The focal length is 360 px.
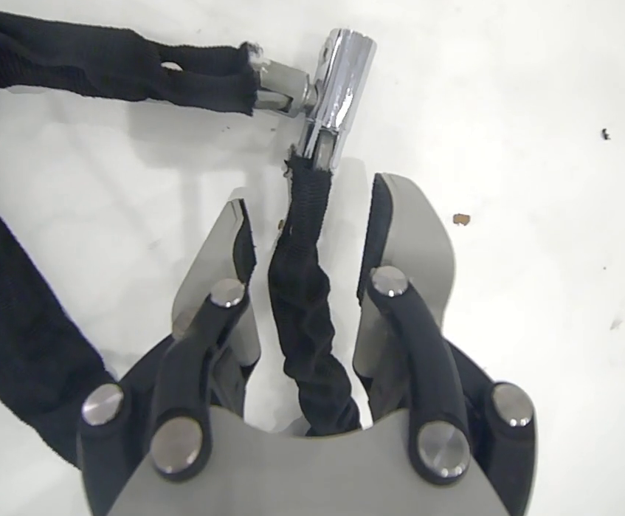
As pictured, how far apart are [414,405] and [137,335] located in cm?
13.2

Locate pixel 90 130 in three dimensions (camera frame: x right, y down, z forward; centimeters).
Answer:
(-8.3, -4.6, 12.5)

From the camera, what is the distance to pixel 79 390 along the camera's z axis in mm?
148

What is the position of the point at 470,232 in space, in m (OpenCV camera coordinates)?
(0.075, -0.012, 0.170)

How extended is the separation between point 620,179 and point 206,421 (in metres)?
0.23

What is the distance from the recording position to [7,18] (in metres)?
0.09

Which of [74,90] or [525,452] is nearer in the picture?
[525,452]

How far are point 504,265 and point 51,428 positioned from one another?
0.21m

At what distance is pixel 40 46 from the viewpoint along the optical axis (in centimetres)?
9.2

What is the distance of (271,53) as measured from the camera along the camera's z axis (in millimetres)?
126

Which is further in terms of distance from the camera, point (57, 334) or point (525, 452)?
point (57, 334)

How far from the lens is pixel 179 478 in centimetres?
5.9

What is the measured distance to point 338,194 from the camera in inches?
5.95

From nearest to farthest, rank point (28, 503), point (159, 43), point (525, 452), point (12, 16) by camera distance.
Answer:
point (525, 452) < point (12, 16) < point (159, 43) < point (28, 503)

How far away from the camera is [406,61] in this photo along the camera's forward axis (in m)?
0.14

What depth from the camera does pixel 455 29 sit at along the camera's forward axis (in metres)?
0.13

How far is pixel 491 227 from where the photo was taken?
0.17 m

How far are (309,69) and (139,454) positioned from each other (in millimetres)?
128

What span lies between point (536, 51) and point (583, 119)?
44 millimetres

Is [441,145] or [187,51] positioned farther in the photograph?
[441,145]

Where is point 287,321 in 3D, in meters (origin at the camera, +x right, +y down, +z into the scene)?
(-0.011, 0.025, 0.145)

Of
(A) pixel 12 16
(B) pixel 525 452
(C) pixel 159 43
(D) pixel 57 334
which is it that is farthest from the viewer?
(D) pixel 57 334

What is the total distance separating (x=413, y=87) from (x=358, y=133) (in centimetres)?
3.1
